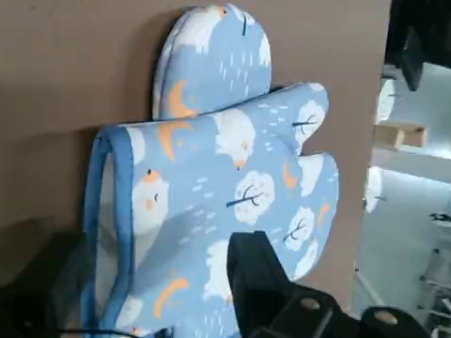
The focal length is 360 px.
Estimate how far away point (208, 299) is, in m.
0.232
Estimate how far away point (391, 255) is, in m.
3.272
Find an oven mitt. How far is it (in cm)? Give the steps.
Pixel: (214, 68)
Endpoints: (204, 6), (213, 110)
Size in the image = √((213 − 204)² + (110 − 6)²) = 104 px
Actual size ≈ 6.4 cm
Distance from the camera = focal length × actual size / size in the image = 360 × 6.4 / 104 = 22.2 cm
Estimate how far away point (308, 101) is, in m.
0.279
